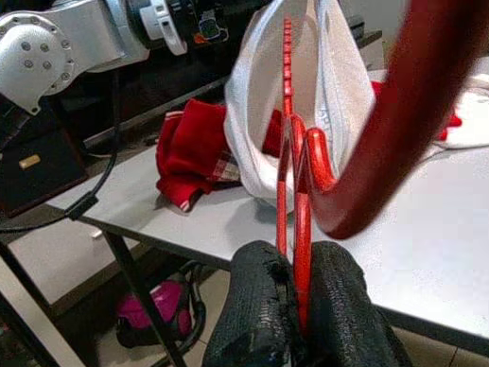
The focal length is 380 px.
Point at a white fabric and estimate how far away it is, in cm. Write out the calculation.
Position in the image: (331, 82)
Opposite edges: (226, 117), (365, 68)
Apparent span = √((365 − 226)² + (117 − 68)²) = 147 px
Real span ≈ 11.8 cm
Depth = focal length × real span ÷ apparent span = 380 × 11.8 ÷ 147 = 30.5 cm
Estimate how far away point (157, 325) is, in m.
0.832
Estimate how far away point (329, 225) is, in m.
0.062
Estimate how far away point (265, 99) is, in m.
0.318
